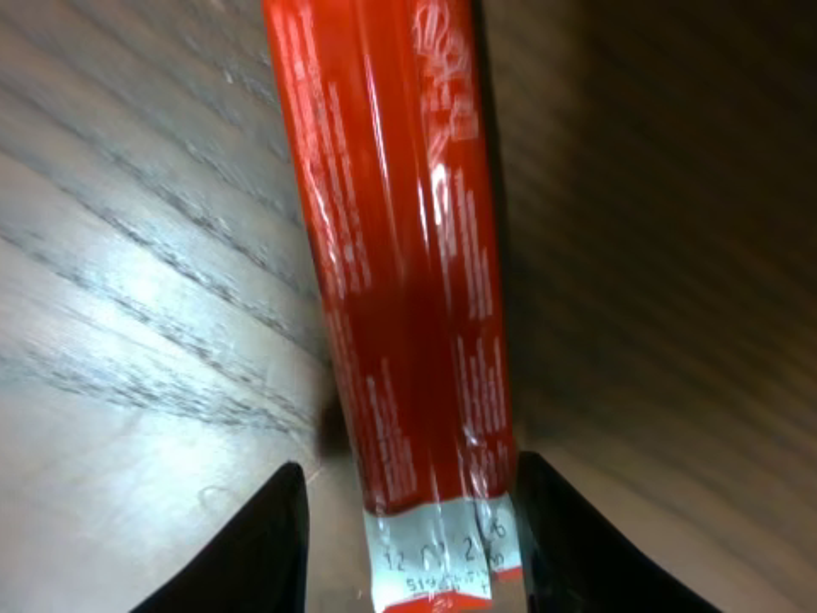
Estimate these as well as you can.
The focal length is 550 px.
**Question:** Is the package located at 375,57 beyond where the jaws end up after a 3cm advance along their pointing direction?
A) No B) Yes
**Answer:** A)

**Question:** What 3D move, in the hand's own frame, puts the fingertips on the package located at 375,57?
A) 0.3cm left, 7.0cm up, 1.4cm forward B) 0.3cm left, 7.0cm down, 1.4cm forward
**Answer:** A)

